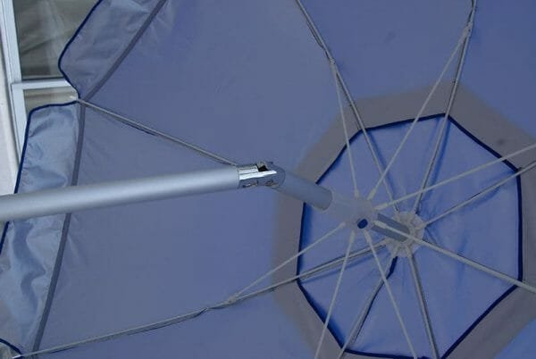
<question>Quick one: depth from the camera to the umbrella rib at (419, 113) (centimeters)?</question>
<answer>227.9 centimeters</answer>
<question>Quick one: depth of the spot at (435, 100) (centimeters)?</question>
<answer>227.9 centimeters</answer>
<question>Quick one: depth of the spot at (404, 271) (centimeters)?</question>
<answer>231.1 centimeters</answer>
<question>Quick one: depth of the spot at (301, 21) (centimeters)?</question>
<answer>239.1 centimeters</answer>
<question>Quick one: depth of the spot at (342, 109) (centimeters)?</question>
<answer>238.0 centimeters</answer>
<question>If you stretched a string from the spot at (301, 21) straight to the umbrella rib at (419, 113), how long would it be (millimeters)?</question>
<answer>397 millimeters</answer>
